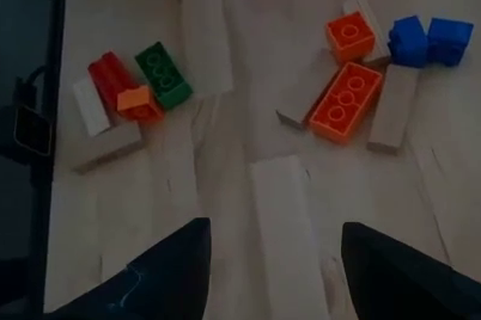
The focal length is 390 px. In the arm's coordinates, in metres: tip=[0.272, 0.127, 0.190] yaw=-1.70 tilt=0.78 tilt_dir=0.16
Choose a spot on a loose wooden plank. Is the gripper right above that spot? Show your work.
Loose wooden plank: pixel (287, 205)
Spot straight below the gripper: (330, 287)
Gap right in the picture ~ -0.030 m
Gap up in the picture ~ 0.066 m
Picture right, in the arm's axes = (cos(yaw), sin(yaw)) = (cos(-1.70), sin(-1.70)) = (-0.129, -0.992)
Picture up, in the arm's axes = (-sin(yaw), cos(yaw)) = (0.992, -0.129)
Move = gap right * picture right + gap up * picture up = -0.030 * (-0.129, -0.992) + 0.066 * (0.992, -0.129) = (0.069, 0.021) m
Goal = tip + move = (0.272, 0.127) + (0.069, 0.021) = (0.341, 0.148) m
Distance to move = sqrt(0.069**2 + 0.021**2) = 0.072 m
Lined up (within 0.02 m)? 0.072 >= 0.02, so no
